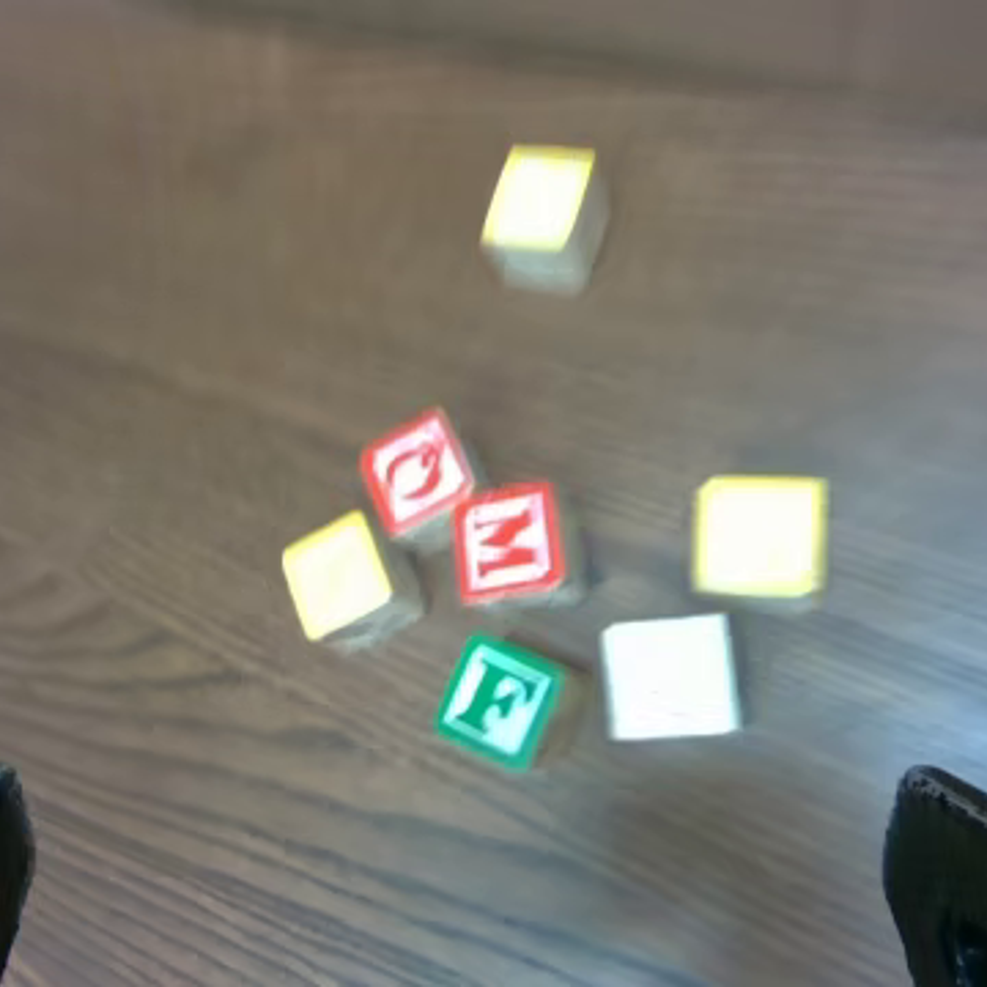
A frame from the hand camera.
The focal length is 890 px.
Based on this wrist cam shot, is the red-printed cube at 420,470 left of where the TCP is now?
Yes
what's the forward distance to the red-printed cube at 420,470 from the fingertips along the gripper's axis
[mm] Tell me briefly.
177 mm forward.
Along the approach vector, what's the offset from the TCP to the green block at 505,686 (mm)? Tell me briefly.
126 mm more.
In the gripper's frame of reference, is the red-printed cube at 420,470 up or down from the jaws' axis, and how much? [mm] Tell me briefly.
You'd move 36 mm down.
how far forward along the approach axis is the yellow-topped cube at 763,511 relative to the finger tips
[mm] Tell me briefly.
Roughly 137 mm ahead of the tips.
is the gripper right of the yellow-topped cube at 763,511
No
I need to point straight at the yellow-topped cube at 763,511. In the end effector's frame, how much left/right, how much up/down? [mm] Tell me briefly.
The gripper should go 80 mm right and 30 mm down.
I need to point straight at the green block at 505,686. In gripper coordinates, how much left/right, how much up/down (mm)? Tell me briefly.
The gripper should go 14 mm right and 78 mm down.
